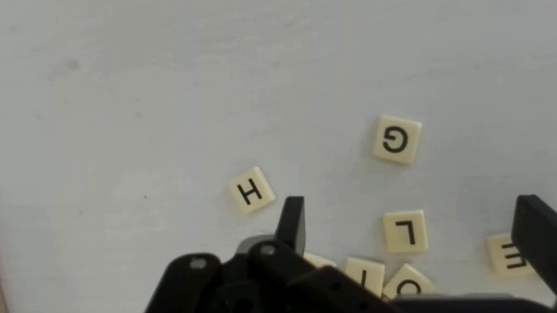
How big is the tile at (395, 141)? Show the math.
Actual size ≈ 1.9 cm
Endpoints: (392, 160), (401, 118)
Apparent size = √((401 - 392)² + (160 - 118)²) = 43 px
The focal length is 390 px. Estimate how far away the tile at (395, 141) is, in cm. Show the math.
Distance = focal length × actual size / apparent size = 390 × 1.9 / 43 = 17.2 cm
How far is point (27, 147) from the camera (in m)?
0.22
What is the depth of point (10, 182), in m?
0.23
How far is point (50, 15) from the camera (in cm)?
20.5
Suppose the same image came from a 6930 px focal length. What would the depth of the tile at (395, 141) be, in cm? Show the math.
Distance = focal length × actual size / apparent size = 6930 × 1.9 / 43 = 306.2 cm
